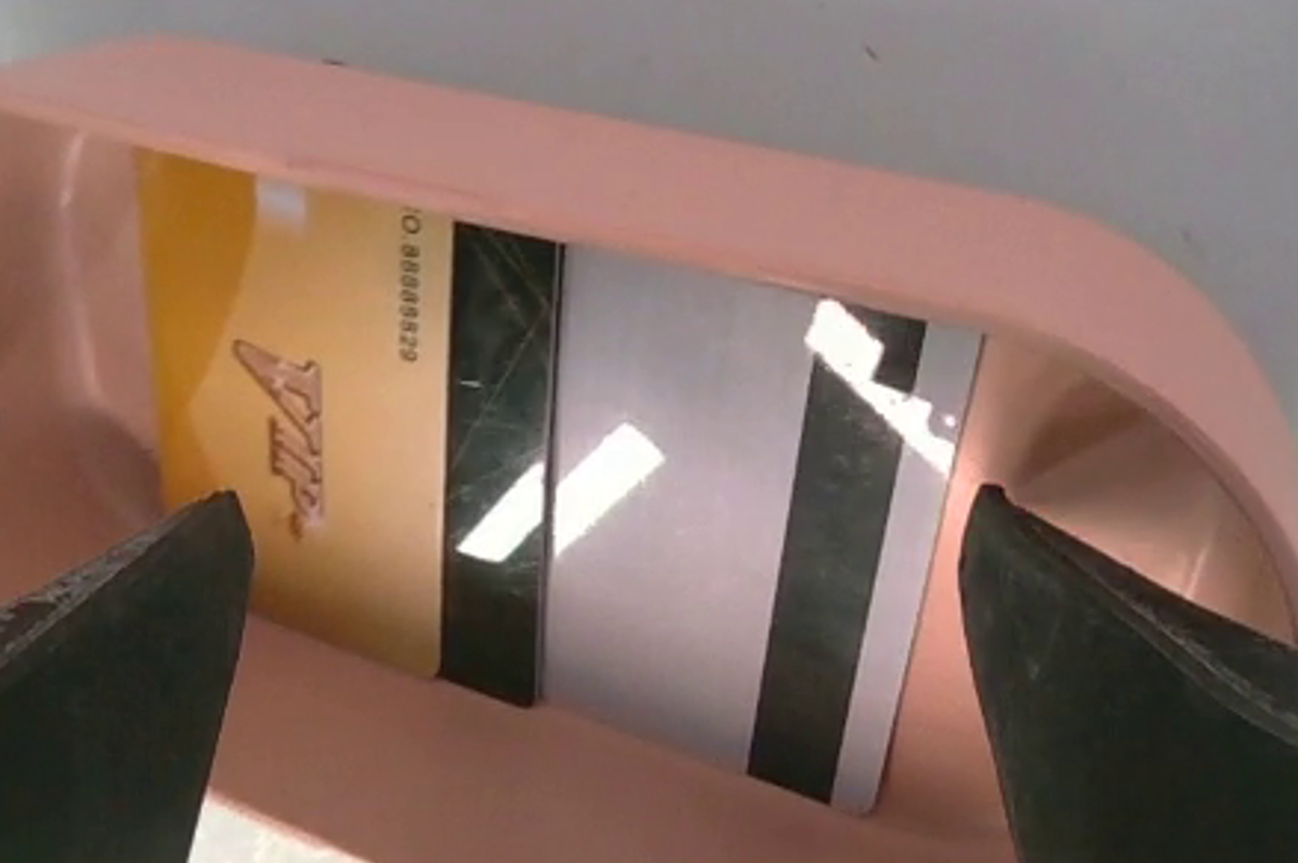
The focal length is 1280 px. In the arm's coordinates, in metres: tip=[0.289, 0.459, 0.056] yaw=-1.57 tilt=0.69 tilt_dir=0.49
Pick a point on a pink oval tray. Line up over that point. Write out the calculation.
Pink oval tray: pixel (622, 858)
Spot straight below the gripper: (677, 452)
Offset right in the picture ≈ -0.003 m
Offset up in the picture ≈ -0.056 m
Picture right, in the arm's axes = (cos(yaw), sin(yaw)) = (cos(-1.57), sin(-1.57)) = (0.001, -1.000)
Picture up, in the arm's axes = (-sin(yaw), cos(yaw)) = (1.000, 0.001)
Move = offset right * picture right + offset up * picture up = -0.003 * (0.001, -1.000) + (-0.056) * (1.000, 0.001) = (-0.056, 0.003) m
Target = tip + move = (0.289, 0.459) + (-0.056, 0.003) = (0.233, 0.462) m
Length of the move = sqrt((-0.056)^2 + 0.003^2) = 0.056 m
Already lined up (within 0.02 m)? 0.056 >= 0.02, so no
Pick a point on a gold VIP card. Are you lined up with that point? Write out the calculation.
Gold VIP card: pixel (300, 444)
Spot straight below the gripper: (677, 452)
Offset right in the picture ≈ -0.058 m
Offset up in the picture ≈ -0.004 m
Picture right, in the arm's axes = (cos(yaw), sin(yaw)) = (cos(-1.57), sin(-1.57)) = (0.001, -1.000)
Picture up, in the arm's axes = (-sin(yaw), cos(yaw)) = (1.000, 0.001)
Move = offset right * picture right + offset up * picture up = -0.058 * (0.001, -1.000) + (-0.004) * (1.000, 0.001) = (-0.004, 0.058) m
Target = tip + move = (0.289, 0.459) + (-0.004, 0.058) = (0.285, 0.517) m
Length of the move = sqrt((-0.004)^2 + 0.058^2) = 0.058 m
Lined up (within 0.02 m)? 0.058 >= 0.02, so no
